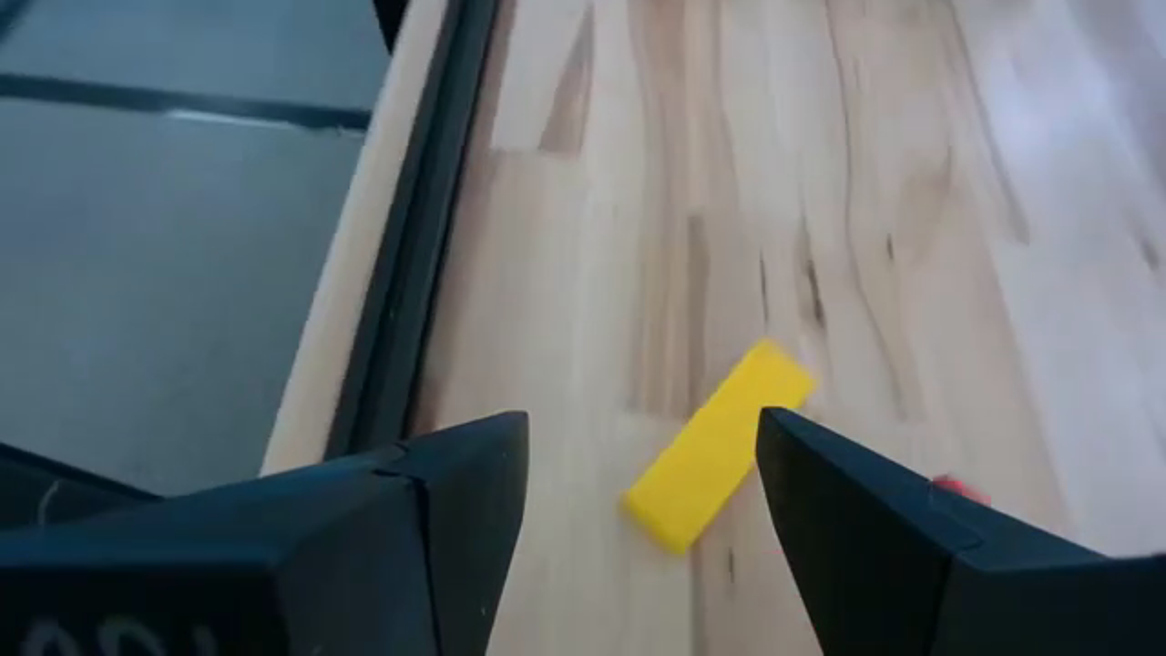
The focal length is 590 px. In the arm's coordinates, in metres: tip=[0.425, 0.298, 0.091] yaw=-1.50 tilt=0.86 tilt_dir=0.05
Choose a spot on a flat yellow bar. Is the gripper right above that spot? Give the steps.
Flat yellow bar: at (718, 447)
Spot straight below the gripper: (613, 532)
Offset right in the picture ≈ 0.033 m
Offset up in the picture ≈ 0.023 m
Picture right, in the arm's axes = (cos(yaw), sin(yaw)) = (cos(-1.50), sin(-1.50)) = (0.071, -0.997)
Picture up, in the arm's axes = (-sin(yaw), cos(yaw)) = (0.997, 0.071)
Move = offset right · picture right + offset up · picture up = 0.033 · (0.071, -0.997) + 0.023 · (0.997, 0.071) = (0.025, -0.031) m
Goal = tip + move = (0.425, 0.298) + (0.025, -0.031) = (0.450, 0.267) m
Distance to move = √(0.025² + (-0.031)²) = 0.040 m
Lined up (within 0.02 m)? 0.040 ≥ 0.02, so no
